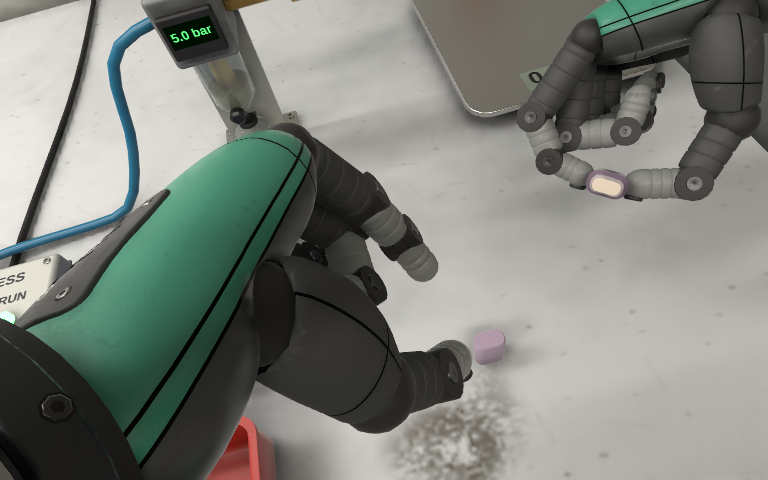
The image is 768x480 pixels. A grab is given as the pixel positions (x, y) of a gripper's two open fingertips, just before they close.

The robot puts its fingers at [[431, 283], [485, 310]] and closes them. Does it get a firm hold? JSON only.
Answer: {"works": false, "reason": "misses"}

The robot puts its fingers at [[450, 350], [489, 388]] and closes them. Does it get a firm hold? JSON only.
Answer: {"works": false, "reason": "slips"}

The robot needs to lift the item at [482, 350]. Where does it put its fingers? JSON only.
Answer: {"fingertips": [[480, 326], [495, 377]]}

